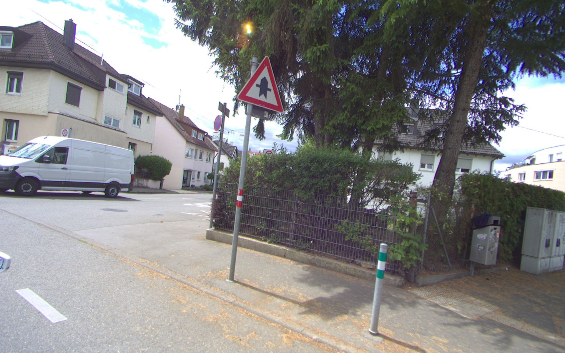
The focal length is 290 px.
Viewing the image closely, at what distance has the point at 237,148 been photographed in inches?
2177

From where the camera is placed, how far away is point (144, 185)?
2562 centimetres

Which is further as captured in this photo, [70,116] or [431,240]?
[70,116]

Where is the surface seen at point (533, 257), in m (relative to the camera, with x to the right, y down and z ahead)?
(5.46, 1.54, 6.35)

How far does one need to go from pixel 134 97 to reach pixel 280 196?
84.2ft

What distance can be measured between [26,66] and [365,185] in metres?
22.6

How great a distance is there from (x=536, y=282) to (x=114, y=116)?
86.3 ft

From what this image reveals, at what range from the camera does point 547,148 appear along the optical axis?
42671 mm

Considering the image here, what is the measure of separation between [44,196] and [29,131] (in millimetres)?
9359

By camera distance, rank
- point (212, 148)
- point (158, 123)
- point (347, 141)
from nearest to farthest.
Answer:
point (347, 141) < point (158, 123) < point (212, 148)

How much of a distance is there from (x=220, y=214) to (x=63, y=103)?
18917mm

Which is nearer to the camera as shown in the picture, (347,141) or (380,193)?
(380,193)

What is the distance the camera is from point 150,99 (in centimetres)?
3563

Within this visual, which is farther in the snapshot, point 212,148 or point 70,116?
point 212,148

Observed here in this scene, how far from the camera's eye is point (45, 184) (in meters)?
11.8

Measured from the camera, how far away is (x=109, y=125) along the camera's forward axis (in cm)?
2266

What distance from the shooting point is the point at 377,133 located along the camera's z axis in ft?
18.2

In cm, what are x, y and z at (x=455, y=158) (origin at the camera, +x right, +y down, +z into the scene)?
(354, -51, 600)

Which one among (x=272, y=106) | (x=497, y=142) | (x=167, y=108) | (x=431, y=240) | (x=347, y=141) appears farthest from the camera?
(x=167, y=108)

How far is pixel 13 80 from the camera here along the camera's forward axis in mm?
18495

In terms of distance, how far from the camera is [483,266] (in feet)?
19.0

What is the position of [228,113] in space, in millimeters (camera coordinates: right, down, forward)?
(-1499, -1844, 7881)

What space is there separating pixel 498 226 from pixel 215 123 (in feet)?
21.5
